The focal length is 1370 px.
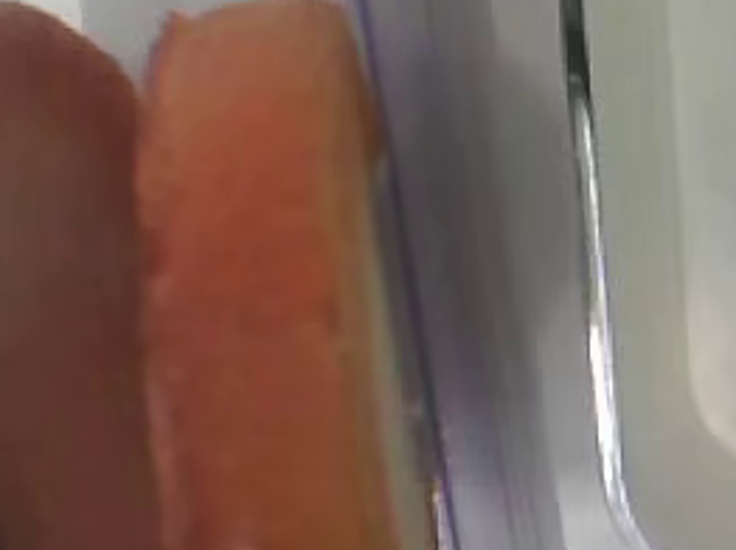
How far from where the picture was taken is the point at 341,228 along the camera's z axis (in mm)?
105

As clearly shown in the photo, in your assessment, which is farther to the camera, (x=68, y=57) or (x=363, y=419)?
(x=68, y=57)

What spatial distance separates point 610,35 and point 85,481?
80 mm

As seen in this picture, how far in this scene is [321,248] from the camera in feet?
0.334

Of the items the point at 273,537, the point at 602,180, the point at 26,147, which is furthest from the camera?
the point at 602,180

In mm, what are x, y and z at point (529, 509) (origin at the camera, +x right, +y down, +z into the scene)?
(24, 35, 202)

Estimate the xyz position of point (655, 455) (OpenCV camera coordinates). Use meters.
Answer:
(0.040, 0.025, 0.189)

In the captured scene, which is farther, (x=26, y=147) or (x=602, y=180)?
(x=602, y=180)

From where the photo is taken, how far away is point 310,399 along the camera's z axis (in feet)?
0.317

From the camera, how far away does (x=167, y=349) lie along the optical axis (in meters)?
0.100

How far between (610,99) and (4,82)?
0.072 m

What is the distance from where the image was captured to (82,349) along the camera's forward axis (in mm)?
149

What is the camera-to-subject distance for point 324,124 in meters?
0.110

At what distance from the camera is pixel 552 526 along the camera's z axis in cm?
20.4

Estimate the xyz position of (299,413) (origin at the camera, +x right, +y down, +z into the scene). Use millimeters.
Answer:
(-5, 10, 96)

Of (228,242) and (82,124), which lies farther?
(82,124)

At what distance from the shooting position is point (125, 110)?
0.535 ft

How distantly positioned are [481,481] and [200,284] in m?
0.106

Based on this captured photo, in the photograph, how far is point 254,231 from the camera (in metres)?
0.103

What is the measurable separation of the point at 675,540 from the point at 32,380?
0.092 meters

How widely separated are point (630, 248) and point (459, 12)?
3.7cm

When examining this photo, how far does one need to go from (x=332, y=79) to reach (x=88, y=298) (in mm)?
48

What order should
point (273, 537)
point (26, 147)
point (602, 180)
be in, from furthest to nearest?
point (602, 180), point (26, 147), point (273, 537)
